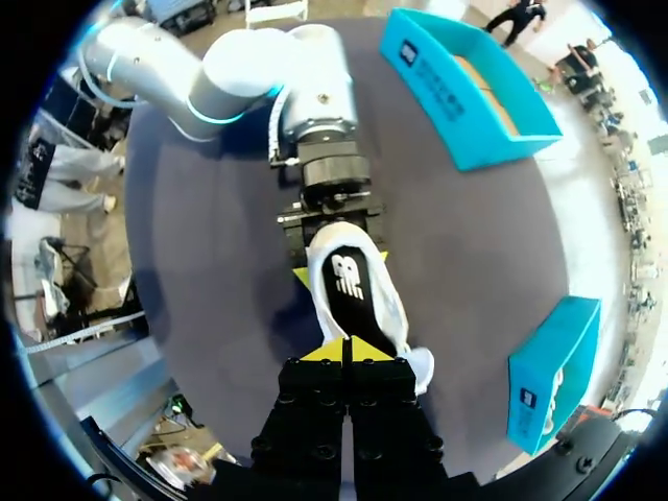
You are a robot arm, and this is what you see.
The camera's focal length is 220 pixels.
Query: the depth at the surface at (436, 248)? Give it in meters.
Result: 0.339
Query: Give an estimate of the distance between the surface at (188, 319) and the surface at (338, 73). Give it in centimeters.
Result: 42.3
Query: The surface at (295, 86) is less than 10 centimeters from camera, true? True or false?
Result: False
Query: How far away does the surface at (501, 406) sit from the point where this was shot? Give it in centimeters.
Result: 35.3
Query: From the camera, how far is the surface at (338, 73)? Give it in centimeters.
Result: 20.6
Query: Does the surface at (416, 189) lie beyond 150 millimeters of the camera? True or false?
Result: True
